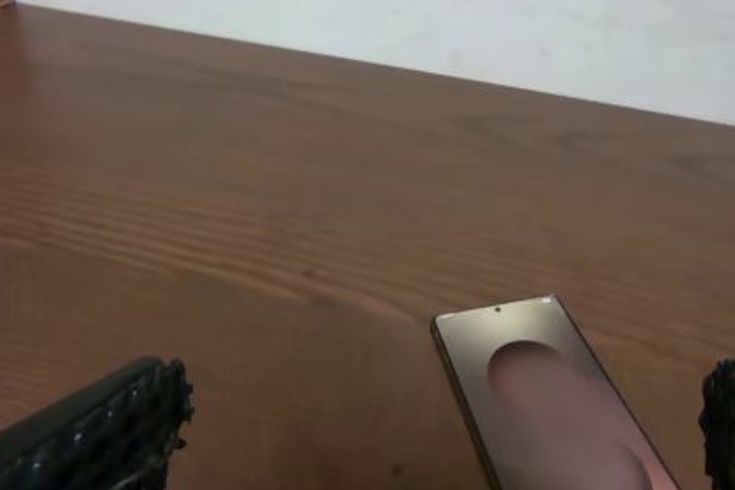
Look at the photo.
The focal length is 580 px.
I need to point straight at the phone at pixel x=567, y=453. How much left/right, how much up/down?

0.053 m to the right / 0.144 m down.

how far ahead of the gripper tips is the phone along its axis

0.105 m.

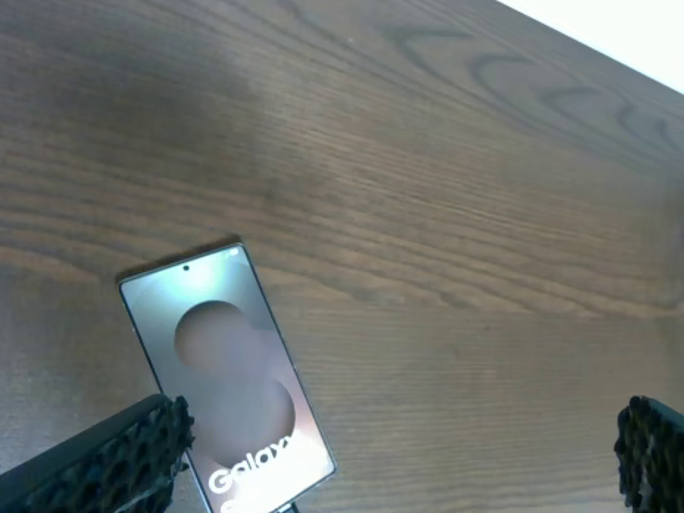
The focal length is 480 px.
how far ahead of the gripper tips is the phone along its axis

0.171 m.

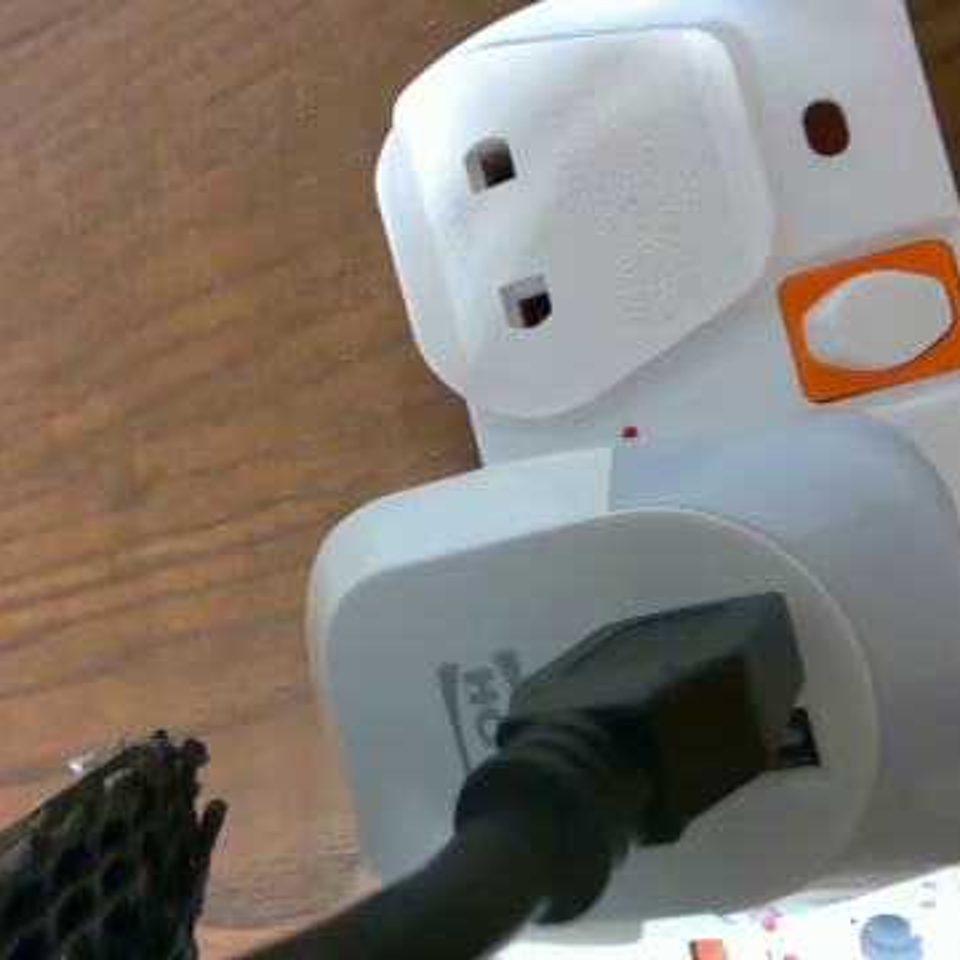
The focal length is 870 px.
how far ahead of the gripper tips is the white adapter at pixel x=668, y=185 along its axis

0.033 m.

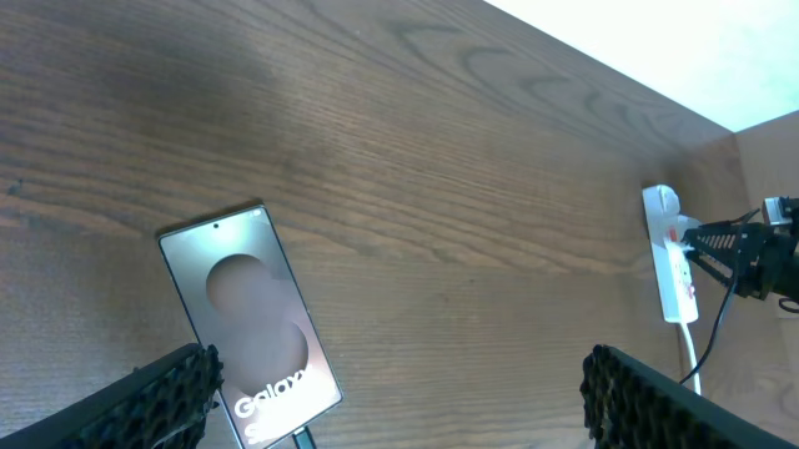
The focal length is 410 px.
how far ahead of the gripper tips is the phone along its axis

0.178 m.

